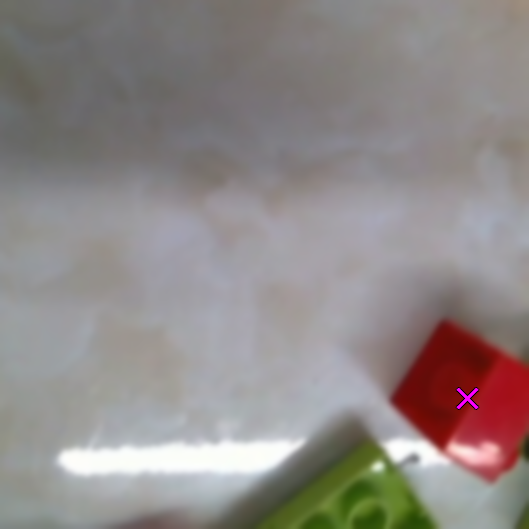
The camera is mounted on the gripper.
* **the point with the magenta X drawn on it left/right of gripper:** right
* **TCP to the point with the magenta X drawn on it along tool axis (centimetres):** 5
